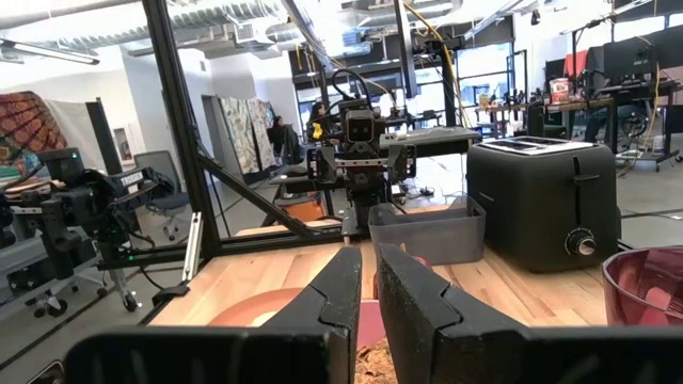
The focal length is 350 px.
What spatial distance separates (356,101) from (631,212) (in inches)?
129.01

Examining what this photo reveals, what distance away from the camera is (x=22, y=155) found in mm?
2539

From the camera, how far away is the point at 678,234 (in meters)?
2.365

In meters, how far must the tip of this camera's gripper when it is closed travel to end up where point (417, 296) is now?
0.037

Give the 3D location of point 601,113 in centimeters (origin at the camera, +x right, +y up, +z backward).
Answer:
(276.5, 85.9, -361.0)

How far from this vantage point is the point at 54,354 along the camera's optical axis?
1.889 m

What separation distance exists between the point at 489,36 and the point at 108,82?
185.42 inches

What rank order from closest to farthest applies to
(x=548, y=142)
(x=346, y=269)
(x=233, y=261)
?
(x=346, y=269) < (x=548, y=142) < (x=233, y=261)

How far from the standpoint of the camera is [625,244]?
0.511 metres

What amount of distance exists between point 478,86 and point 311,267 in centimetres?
494.9

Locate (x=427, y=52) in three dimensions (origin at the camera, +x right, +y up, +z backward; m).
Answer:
(0.352, 0.563, -1.365)

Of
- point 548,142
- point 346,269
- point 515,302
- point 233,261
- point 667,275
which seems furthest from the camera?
point 233,261

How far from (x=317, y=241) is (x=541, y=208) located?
1.466 ft

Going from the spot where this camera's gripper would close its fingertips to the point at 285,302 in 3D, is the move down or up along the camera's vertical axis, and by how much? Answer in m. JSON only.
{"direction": "down", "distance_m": 0.135}

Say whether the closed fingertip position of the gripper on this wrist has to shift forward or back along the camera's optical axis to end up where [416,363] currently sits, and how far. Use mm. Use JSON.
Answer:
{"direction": "back", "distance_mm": 34}

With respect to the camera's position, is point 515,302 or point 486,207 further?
point 486,207

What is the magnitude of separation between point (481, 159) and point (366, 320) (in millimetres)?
381

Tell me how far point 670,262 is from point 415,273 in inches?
14.89

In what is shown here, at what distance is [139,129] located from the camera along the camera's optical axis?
3.682 m

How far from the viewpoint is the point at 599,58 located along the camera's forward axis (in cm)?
338.5

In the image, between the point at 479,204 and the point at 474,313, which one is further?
the point at 479,204

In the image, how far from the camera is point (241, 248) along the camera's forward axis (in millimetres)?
782

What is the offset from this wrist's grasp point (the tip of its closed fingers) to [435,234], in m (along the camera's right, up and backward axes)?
(0.148, -0.045, -0.456)

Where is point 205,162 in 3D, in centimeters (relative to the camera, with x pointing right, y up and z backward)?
(-27.7, 6.8, -72.1)

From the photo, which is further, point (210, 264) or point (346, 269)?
point (210, 264)

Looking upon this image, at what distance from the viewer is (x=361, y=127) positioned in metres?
0.582

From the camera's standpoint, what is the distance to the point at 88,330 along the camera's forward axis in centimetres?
208.9
